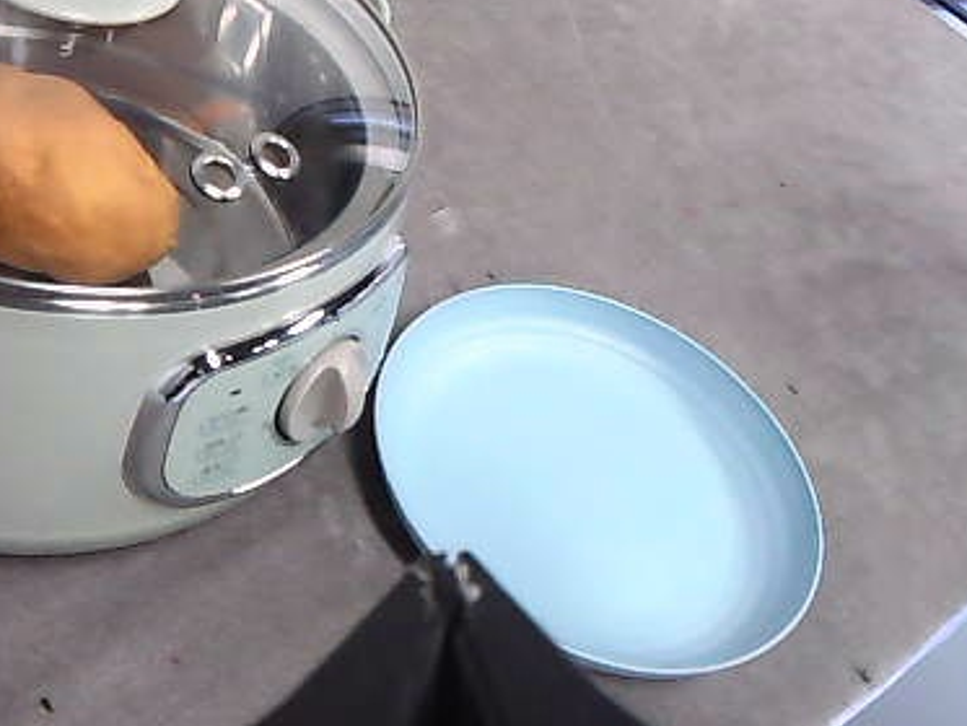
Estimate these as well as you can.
If one arm comes in from the left edge of the photo and another from the right, which arm is farther from the orange-brown potato, right or left? Answer: right
Nudging the orange-brown potato so it sits nearer the image's vertical centre line means moving it which way, left or right? Answer: right
